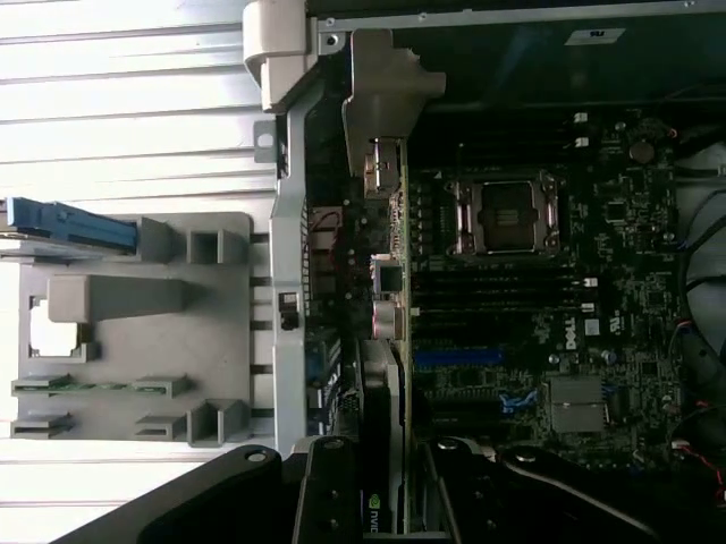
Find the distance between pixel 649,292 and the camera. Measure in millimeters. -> 371 mm
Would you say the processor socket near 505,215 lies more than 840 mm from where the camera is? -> Nope
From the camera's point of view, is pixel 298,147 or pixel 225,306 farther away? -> Pixel 225,306
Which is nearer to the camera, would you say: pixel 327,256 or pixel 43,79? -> Pixel 327,256
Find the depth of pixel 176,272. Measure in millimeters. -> 409 mm
